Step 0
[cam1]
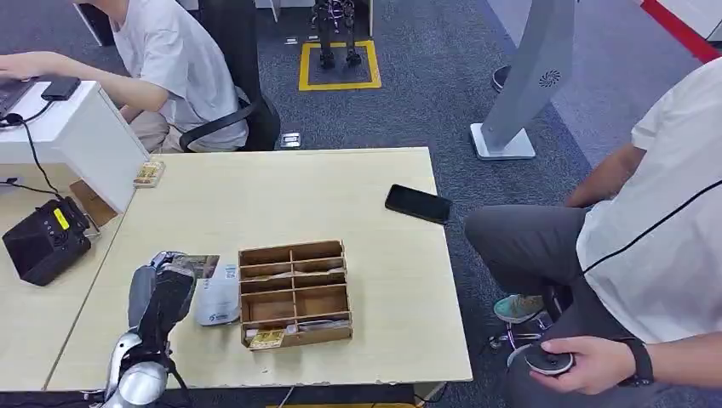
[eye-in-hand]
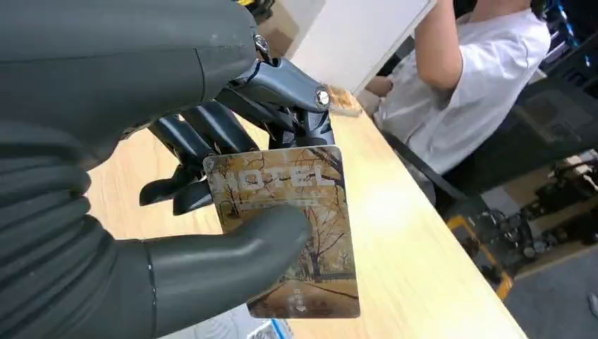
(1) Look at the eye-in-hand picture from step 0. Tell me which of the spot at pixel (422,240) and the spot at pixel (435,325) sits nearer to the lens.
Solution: The spot at pixel (435,325)
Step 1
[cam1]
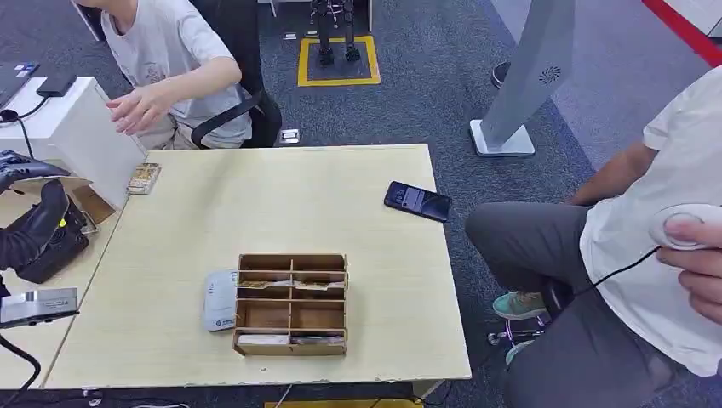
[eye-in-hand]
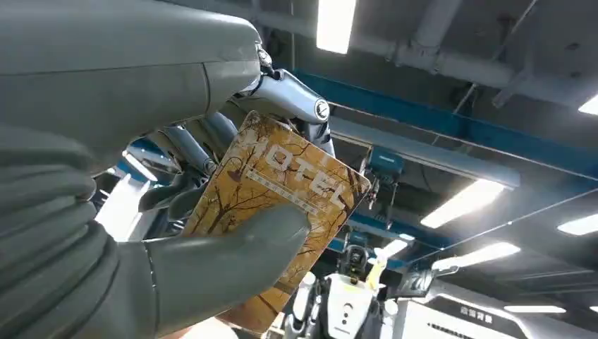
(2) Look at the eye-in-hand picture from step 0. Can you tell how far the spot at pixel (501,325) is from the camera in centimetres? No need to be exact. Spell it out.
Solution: Forty centimetres
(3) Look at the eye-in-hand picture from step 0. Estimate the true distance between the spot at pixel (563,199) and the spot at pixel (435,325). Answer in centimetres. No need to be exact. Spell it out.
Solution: One hundred sixty centimetres
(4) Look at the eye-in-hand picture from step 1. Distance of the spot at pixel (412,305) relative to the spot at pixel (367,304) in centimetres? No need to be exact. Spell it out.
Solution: Three hundred five centimetres
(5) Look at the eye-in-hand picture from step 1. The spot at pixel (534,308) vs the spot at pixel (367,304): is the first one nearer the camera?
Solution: No
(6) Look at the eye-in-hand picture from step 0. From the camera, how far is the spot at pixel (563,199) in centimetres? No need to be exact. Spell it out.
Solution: One hundred forty-seven centimetres
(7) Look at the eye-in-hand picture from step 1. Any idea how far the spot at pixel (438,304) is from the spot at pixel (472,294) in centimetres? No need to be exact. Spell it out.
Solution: Fifty-seven centimetres
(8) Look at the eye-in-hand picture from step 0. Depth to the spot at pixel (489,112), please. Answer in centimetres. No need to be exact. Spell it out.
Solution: Seventy-one centimetres
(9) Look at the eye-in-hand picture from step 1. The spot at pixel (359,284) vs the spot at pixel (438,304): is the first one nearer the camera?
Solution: Yes
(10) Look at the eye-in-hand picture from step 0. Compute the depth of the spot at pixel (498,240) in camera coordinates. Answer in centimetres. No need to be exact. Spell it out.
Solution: One hundred seventy-eight centimetres
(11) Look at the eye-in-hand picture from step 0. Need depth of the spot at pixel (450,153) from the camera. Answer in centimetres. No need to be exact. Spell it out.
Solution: Eighty centimetres
